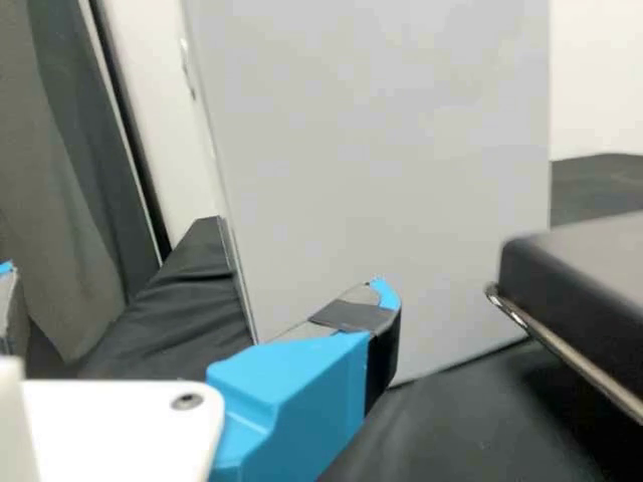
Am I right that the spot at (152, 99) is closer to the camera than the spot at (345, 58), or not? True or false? false
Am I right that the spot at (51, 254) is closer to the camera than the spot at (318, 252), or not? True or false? false
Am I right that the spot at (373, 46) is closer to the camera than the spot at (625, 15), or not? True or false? true
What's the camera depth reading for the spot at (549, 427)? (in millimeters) It's about 288 millimeters away.
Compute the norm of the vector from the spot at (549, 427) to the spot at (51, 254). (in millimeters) approx 1032 millimeters
